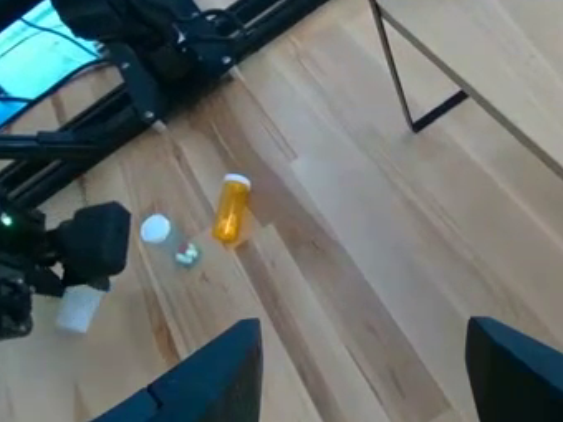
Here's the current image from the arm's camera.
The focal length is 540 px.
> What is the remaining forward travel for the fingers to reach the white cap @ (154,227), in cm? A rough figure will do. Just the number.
35
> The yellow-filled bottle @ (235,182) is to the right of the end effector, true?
no
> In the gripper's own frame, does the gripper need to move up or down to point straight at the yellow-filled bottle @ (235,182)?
down
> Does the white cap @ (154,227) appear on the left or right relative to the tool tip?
left
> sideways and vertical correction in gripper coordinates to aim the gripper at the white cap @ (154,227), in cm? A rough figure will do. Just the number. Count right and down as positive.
-16, 9
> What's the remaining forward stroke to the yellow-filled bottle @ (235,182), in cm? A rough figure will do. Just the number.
40
